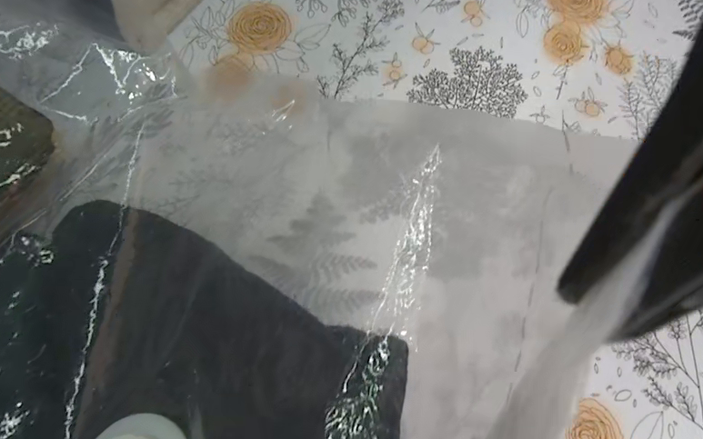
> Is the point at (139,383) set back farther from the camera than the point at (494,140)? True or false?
false
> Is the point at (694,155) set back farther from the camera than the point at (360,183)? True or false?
false
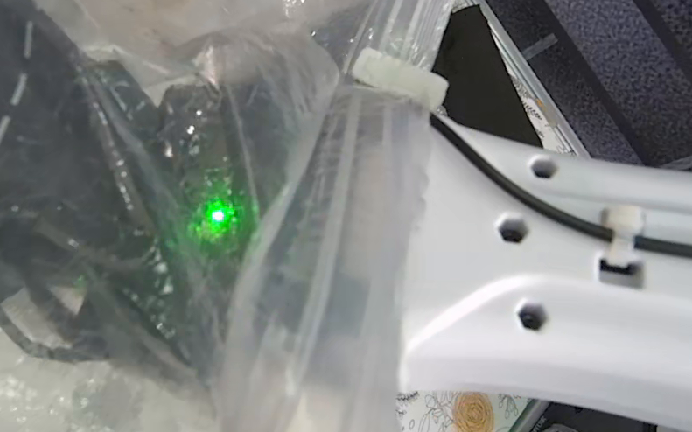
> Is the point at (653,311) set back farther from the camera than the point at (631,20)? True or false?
false
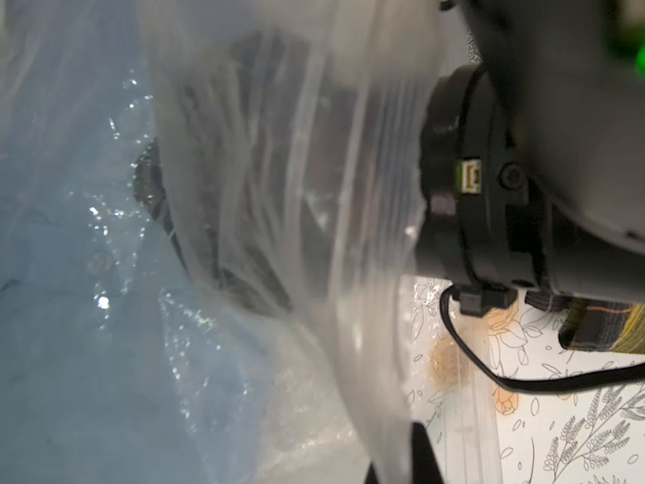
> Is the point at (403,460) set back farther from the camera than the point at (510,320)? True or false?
false
